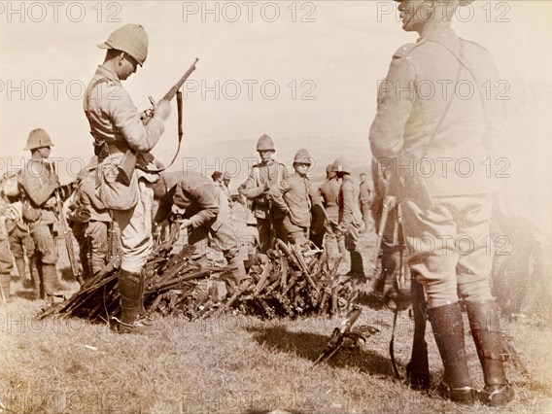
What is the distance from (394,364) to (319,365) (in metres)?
0.63

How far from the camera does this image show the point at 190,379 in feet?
15.7

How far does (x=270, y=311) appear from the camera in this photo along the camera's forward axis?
6.70 m

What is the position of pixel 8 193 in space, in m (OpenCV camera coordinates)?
(-3.77, -0.18, 8.76)

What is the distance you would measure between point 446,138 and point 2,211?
7.24 meters

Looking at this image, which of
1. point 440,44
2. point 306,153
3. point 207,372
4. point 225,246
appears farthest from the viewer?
point 306,153

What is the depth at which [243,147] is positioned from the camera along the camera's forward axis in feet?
44.1

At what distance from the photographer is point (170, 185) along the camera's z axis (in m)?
7.98

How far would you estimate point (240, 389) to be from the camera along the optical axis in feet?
15.1

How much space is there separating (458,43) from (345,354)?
265 centimetres

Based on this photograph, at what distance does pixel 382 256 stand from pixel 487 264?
5.02 meters

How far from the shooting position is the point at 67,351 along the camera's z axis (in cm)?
559

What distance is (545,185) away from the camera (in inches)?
213

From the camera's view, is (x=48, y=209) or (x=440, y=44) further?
(x=48, y=209)

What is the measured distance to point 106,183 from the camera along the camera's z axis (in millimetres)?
5681

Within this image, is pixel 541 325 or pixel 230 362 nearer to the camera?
pixel 230 362

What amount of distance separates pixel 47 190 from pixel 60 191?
0.36 meters

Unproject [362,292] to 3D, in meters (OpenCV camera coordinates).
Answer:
(1.22, 1.19, 8.71)

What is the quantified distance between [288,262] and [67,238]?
3.03 m

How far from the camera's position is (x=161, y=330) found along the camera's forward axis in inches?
246

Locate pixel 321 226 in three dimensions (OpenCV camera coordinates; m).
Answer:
(0.79, 0.35, 10.81)

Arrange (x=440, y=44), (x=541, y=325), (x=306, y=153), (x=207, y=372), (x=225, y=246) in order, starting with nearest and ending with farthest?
(x=440, y=44) < (x=207, y=372) < (x=541, y=325) < (x=225, y=246) < (x=306, y=153)

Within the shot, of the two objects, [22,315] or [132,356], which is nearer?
[132,356]
